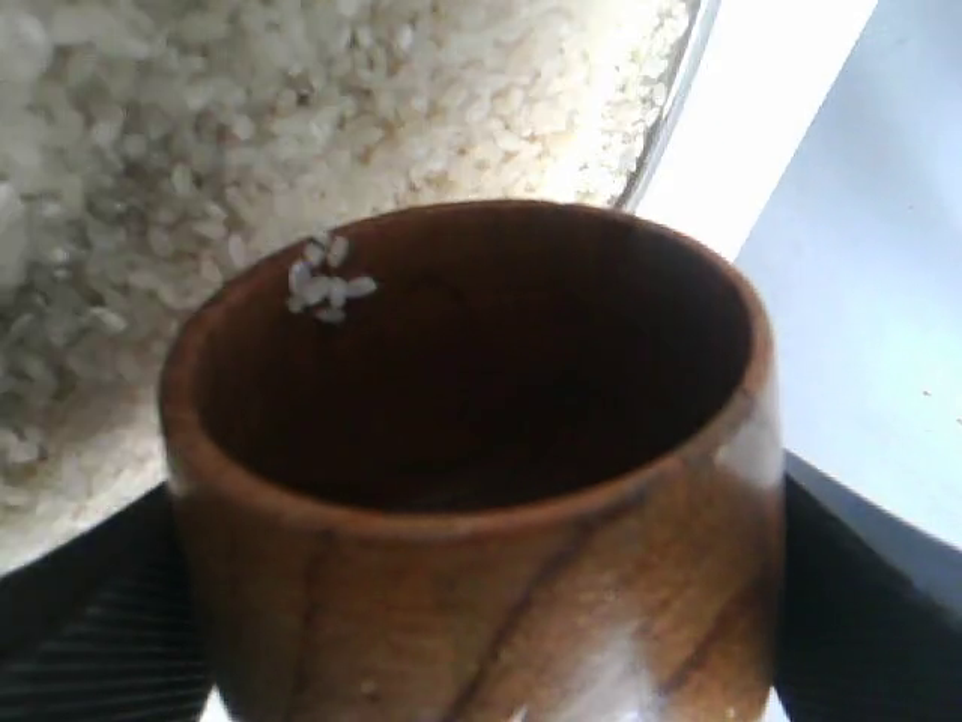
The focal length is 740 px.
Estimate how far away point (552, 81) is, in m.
0.136
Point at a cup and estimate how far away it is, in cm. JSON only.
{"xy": [483, 500], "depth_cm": 12.6}
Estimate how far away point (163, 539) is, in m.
0.086
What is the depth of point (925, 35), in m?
0.575
